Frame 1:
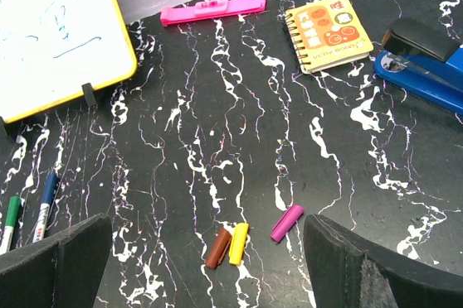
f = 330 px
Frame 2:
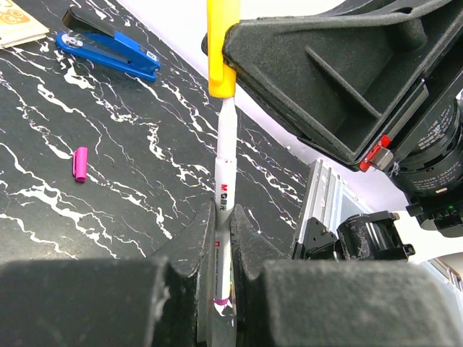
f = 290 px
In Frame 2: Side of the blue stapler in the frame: left.
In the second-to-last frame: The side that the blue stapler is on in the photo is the right.
